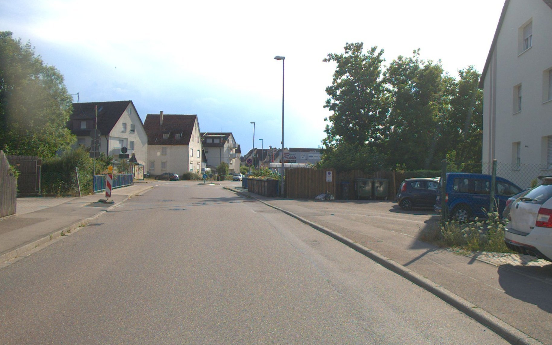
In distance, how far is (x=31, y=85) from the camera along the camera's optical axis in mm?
33808

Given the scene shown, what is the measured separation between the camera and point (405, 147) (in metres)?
37.6

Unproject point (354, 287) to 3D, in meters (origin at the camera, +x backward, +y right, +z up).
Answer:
(-7.10, 1.15, -1.61)

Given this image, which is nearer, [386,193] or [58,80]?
[386,193]

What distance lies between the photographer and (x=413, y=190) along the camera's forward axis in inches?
910

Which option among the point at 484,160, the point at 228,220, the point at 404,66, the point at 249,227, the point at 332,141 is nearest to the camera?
the point at 249,227

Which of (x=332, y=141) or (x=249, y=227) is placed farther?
(x=332, y=141)

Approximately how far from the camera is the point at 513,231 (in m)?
7.95

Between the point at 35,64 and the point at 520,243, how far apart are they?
40990 millimetres

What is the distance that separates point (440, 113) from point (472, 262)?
120 feet

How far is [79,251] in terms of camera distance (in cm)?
1032

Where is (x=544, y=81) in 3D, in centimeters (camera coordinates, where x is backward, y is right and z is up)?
(-2068, 1153, 370)

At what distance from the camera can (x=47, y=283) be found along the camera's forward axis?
7501mm

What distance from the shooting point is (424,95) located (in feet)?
130

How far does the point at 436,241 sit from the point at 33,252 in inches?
325

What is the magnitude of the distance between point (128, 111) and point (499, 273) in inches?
3036

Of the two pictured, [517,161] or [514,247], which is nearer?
[514,247]

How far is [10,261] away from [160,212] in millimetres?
10986

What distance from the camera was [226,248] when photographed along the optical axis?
1045 cm

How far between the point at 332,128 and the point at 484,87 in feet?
52.3

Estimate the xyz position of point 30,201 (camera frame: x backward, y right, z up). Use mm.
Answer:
(-23404, -11798, -1317)

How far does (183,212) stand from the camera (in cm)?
1951

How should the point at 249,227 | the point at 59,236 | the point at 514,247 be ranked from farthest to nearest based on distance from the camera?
the point at 249,227 > the point at 59,236 > the point at 514,247
